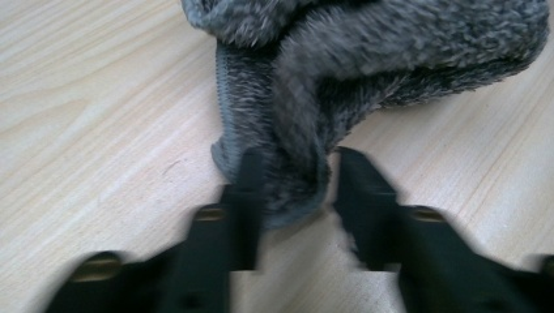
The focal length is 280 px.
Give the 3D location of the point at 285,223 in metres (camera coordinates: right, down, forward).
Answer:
(0.004, 0.027, 0.112)

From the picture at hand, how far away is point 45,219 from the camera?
0.115 meters

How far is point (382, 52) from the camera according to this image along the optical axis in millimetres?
85

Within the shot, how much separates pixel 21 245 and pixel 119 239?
0.124 ft

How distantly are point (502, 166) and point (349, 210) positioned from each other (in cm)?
9.6

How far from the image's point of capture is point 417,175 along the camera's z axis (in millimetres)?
124

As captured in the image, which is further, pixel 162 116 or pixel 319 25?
pixel 162 116

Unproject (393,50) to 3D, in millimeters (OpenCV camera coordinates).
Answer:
(35, -32, 84)

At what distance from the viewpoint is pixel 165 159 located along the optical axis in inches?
5.00

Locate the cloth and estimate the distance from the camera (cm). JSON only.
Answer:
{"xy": [365, 59], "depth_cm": 8.6}

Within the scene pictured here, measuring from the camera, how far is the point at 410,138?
0.434 ft

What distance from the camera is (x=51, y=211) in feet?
0.382

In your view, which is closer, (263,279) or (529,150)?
(263,279)

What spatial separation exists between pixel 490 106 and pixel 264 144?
11.9 centimetres

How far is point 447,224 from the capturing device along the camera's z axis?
62mm

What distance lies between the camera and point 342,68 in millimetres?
88

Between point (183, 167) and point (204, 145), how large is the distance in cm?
1.4

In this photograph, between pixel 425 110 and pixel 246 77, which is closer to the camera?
pixel 246 77
